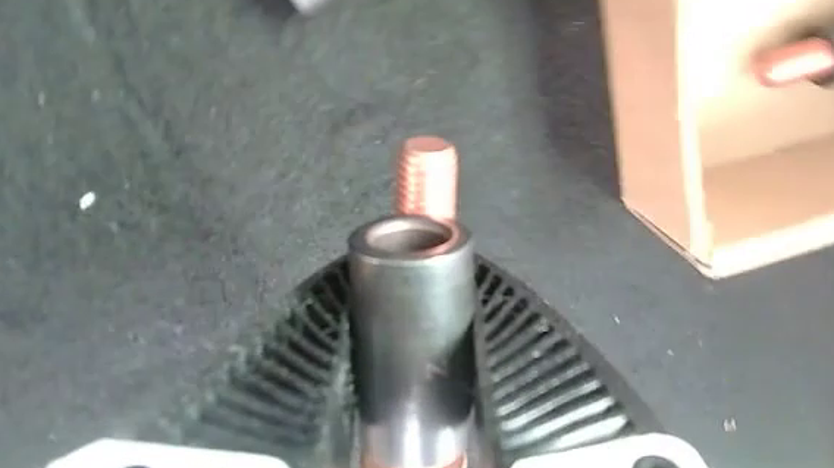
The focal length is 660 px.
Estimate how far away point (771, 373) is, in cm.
27.0
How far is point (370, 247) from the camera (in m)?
0.101
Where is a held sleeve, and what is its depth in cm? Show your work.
Position in the image: (410, 360)
Edge pixels: (352, 348), (472, 345)
Size in the image = sqrt((472 - 352)^2 + (348 - 345)^2) = 120 px
Real size ≈ 1.9 cm
Depth = focal length * real size / size in the image = 660 * 1.9 / 120 = 10.4 cm
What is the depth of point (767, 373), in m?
0.269
